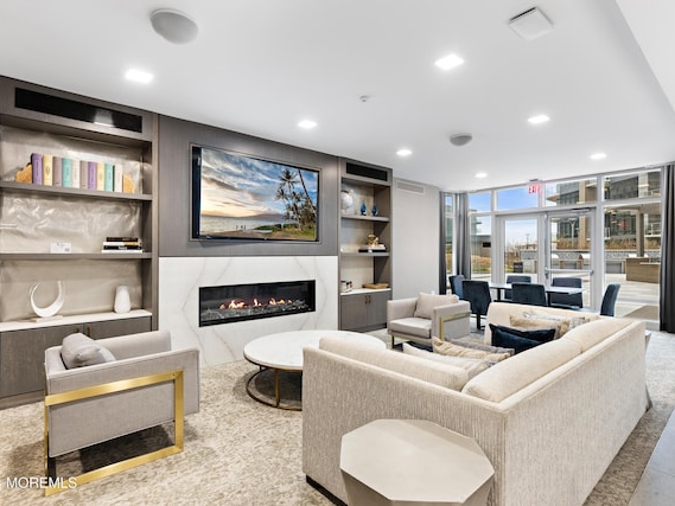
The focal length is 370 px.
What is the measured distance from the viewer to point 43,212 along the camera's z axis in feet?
11.4

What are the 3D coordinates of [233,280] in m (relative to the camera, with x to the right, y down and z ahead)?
(-1.23, 0.32, 4.39)

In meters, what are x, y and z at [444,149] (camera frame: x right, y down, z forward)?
(1.47, -1.42, 5.12)

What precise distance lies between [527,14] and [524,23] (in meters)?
0.06

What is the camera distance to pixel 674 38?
215 centimetres

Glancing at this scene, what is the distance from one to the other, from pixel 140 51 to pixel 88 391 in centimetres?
227

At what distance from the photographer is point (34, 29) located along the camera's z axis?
7.84 feet

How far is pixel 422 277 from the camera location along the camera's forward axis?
748 centimetres

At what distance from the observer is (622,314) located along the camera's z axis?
6639 millimetres

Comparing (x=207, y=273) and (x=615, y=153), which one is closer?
(x=207, y=273)

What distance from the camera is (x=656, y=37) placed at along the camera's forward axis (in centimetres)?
213

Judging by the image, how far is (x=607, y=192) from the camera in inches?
263

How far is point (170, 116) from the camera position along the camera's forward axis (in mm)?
3925

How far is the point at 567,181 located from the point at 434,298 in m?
4.29

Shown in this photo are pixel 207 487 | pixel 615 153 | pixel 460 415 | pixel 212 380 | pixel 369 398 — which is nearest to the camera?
pixel 460 415

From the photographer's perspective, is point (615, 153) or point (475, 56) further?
point (615, 153)

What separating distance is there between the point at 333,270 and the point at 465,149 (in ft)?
8.16

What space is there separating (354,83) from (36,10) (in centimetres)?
214

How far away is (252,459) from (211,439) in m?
0.42

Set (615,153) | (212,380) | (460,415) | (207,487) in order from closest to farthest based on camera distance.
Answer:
(460,415), (207,487), (212,380), (615,153)

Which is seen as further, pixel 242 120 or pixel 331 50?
pixel 242 120

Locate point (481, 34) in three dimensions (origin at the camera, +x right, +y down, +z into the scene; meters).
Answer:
(0.93, -1.41, 2.40)

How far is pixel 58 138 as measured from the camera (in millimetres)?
3564
